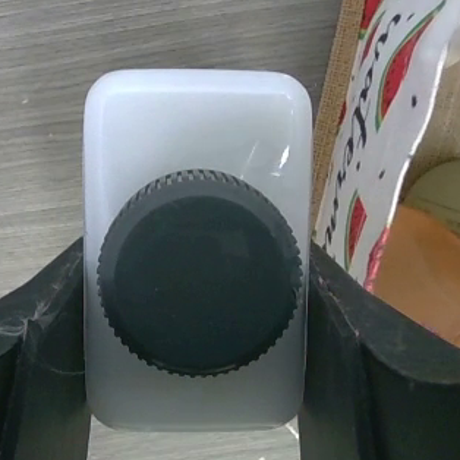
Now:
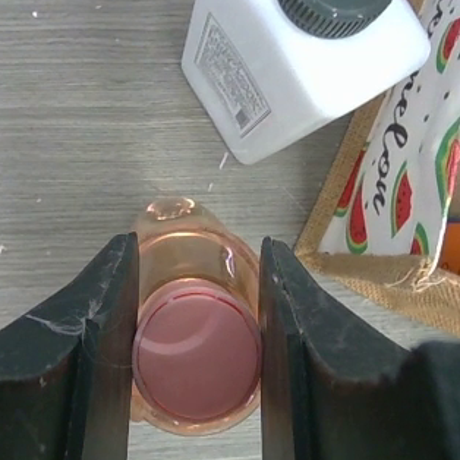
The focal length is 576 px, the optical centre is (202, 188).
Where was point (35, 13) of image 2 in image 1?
out of view
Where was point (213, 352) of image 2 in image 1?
moved
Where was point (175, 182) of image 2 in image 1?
hidden
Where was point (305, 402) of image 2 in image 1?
on the gripper
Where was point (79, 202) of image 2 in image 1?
hidden
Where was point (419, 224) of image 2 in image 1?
moved
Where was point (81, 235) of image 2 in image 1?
hidden
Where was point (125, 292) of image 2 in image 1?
on the gripper
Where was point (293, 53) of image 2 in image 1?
hidden
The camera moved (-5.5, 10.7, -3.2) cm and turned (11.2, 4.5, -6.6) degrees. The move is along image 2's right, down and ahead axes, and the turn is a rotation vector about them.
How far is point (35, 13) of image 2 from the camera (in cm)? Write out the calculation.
Match in image 1: out of view, so can't triangulate
Depth by eye ≈ 33.0 cm
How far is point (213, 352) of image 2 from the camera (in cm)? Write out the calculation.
Match in image 1: it moved, so can't triangulate
Depth by eye ≈ 12.5 cm
